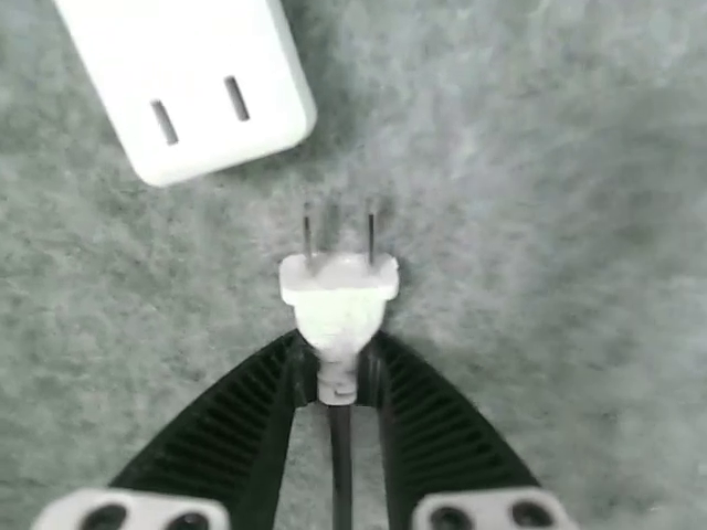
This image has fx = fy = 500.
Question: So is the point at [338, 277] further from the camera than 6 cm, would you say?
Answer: Yep

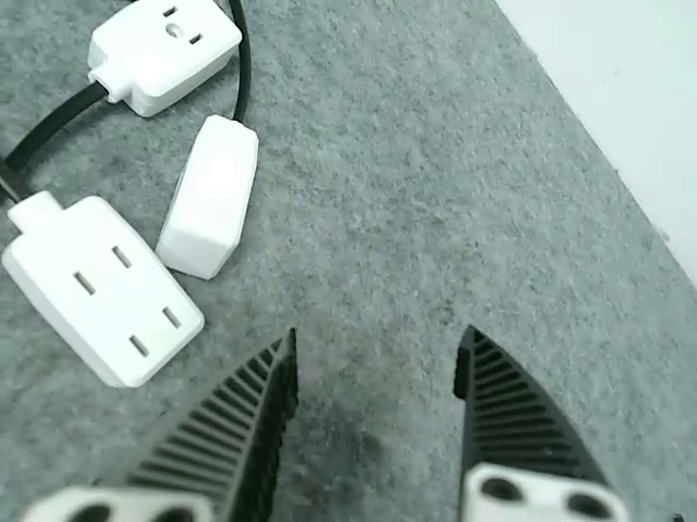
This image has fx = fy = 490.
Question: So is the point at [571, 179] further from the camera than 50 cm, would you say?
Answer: Nope

